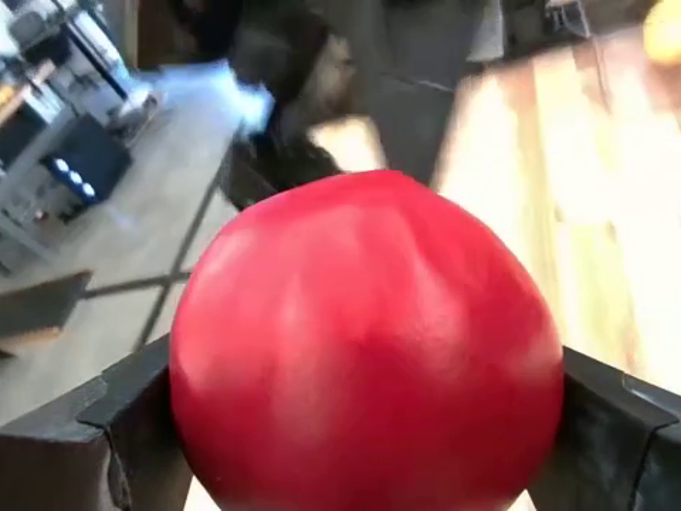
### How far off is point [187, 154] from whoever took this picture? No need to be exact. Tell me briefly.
Seen from the camera, point [187, 154] lies at a depth of 3.3 m.

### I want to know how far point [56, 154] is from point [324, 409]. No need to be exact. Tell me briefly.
The actual distance between point [56, 154] and point [324, 409] is close to 3.7 m.

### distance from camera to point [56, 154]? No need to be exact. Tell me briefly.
The range from the camera to point [56, 154] is 3.1 m.

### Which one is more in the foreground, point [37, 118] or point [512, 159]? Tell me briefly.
For point [37, 118] versus point [512, 159], closer to the camera is point [512, 159].

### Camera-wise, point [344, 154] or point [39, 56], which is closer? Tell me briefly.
Depth-wise, of point [344, 154] and point [39, 56], the nearer is point [344, 154].

